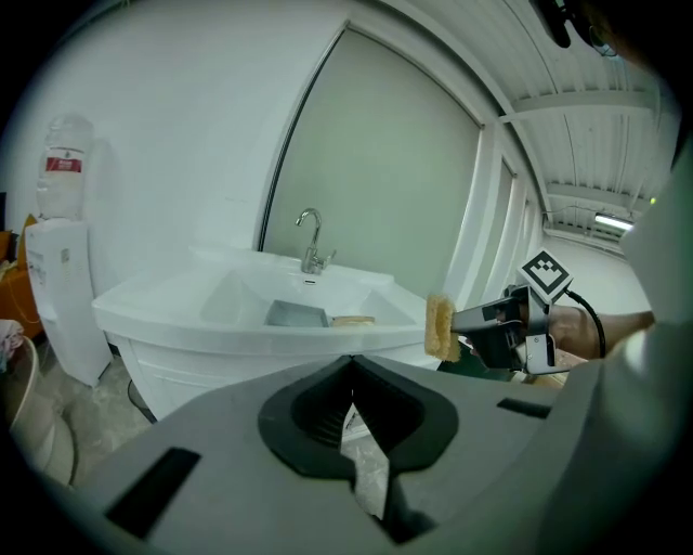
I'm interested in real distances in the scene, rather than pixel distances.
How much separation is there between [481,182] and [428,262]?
1022mm

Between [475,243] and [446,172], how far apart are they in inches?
26.93

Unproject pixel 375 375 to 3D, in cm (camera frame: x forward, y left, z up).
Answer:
(8.0, -1.5, -5.3)

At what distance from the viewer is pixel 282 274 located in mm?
628

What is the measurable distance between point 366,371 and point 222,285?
51.1 centimetres

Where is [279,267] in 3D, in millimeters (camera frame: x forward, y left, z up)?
(672, 292, 42)

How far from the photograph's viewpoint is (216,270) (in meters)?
0.480

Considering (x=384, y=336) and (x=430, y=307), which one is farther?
(x=384, y=336)

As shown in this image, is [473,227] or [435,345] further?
[473,227]

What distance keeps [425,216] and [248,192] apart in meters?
1.158

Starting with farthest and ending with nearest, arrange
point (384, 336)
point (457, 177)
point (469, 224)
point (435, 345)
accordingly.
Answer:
point (469, 224)
point (457, 177)
point (384, 336)
point (435, 345)

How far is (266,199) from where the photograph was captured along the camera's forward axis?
2.390 feet

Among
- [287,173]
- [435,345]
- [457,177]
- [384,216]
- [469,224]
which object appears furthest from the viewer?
[469,224]

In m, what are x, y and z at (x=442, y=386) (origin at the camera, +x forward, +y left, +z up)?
(0.063, -0.045, -0.052)

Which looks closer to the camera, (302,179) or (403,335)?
(403,335)

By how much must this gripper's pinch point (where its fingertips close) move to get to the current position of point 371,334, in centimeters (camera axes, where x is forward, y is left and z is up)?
(24.3, -4.6, -7.6)

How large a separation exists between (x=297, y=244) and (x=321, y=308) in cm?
40.0

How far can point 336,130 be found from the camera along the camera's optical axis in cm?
74.1

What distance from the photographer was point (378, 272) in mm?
1113

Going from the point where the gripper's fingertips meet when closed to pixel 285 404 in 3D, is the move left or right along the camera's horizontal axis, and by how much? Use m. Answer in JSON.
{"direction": "left", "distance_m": 0.032}

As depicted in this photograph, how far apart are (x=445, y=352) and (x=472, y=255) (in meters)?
1.519

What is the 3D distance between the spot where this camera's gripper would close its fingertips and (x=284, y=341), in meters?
0.210

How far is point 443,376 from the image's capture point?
2.79 inches

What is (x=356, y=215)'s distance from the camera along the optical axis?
3.083 feet

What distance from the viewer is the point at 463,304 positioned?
4.768 feet

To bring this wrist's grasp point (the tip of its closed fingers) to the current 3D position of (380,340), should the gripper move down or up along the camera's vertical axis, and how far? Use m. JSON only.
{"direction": "down", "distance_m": 0.100}

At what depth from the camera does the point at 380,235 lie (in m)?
1.041
